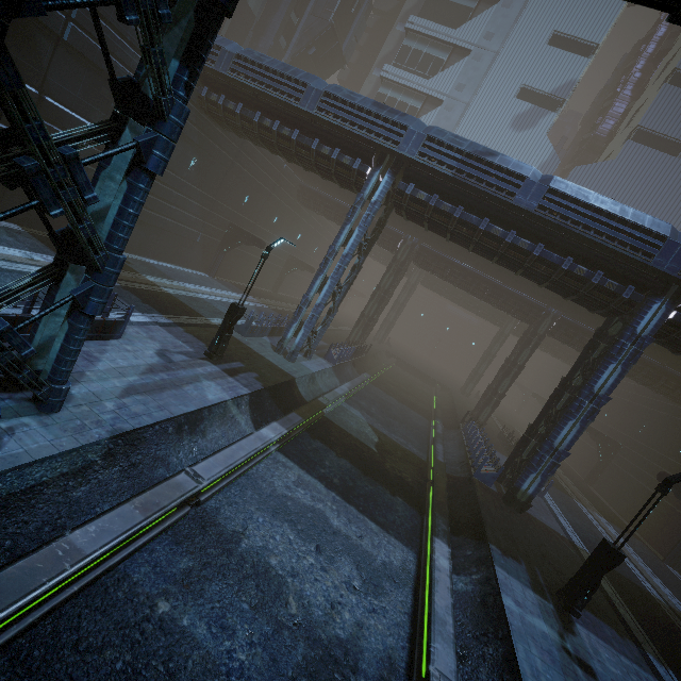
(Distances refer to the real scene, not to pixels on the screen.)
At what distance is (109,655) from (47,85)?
20730 millimetres

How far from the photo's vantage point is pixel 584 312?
24969 mm

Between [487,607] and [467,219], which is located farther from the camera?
[467,219]

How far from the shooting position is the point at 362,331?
1304 inches

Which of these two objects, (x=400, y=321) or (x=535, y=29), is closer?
(x=535, y=29)

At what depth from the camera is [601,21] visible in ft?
118

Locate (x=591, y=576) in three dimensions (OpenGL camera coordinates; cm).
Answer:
(755, -711, -1027)

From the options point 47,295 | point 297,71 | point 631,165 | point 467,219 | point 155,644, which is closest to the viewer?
point 155,644

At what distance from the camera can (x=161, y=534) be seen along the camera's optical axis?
720 centimetres

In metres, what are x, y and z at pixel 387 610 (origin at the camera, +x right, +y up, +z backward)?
(1.18, -6.71, -8.47)

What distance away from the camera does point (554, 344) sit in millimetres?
41969

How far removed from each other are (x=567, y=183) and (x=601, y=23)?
37829mm

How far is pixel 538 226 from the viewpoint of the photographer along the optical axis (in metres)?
15.9

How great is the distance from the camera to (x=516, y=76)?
3816 cm

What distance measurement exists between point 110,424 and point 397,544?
360 inches

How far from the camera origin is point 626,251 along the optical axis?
14227 mm

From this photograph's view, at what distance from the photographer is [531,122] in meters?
37.8

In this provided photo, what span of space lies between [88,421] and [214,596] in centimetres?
452

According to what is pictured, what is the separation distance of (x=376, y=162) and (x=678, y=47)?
4923 centimetres

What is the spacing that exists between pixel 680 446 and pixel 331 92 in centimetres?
3515

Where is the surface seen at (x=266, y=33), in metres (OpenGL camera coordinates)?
(-8.22, 34.12, -37.84)

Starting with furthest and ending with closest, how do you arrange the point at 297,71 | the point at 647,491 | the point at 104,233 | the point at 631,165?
the point at 631,165 → the point at 647,491 → the point at 297,71 → the point at 104,233

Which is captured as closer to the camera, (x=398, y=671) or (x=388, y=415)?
(x=398, y=671)
